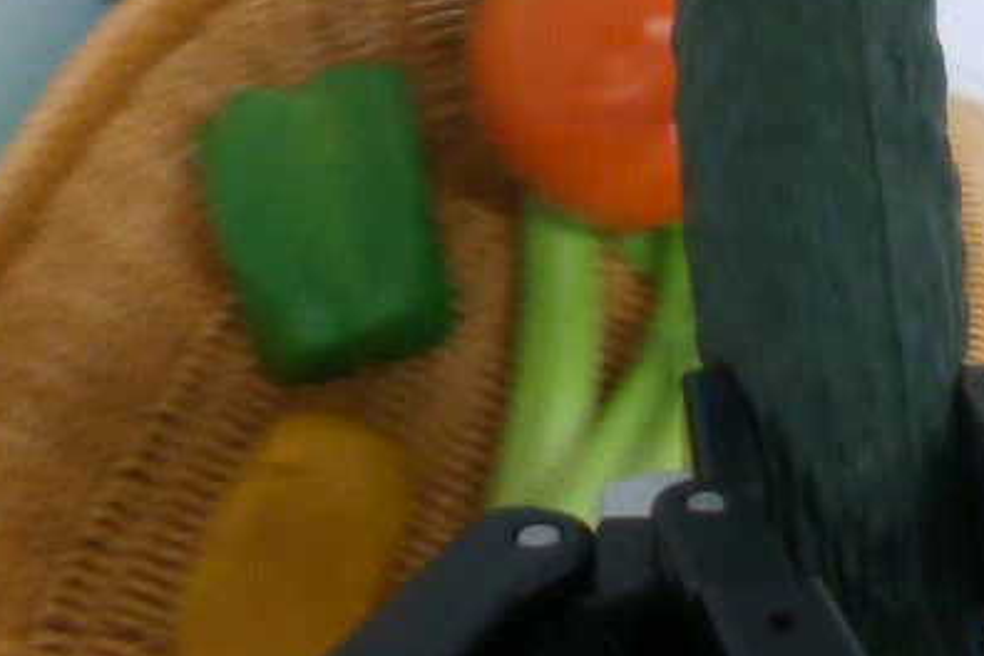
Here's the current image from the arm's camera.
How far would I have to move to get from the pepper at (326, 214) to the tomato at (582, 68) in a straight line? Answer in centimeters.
8.0 cm.
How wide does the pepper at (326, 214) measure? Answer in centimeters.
6.0 cm.
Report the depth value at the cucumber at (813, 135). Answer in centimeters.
18.8 cm.
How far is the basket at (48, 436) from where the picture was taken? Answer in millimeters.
434 mm.
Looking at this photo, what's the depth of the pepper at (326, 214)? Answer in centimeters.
40.9 cm.
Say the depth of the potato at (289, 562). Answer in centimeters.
42.6 cm.
